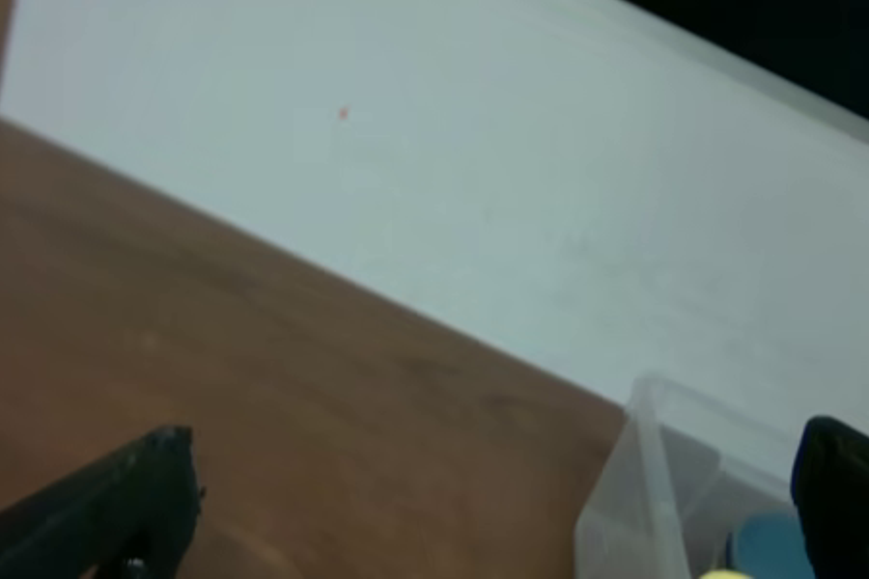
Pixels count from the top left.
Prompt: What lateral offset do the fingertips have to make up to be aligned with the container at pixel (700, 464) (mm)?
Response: right 163

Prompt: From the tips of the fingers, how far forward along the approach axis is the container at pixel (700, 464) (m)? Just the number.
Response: 0.274

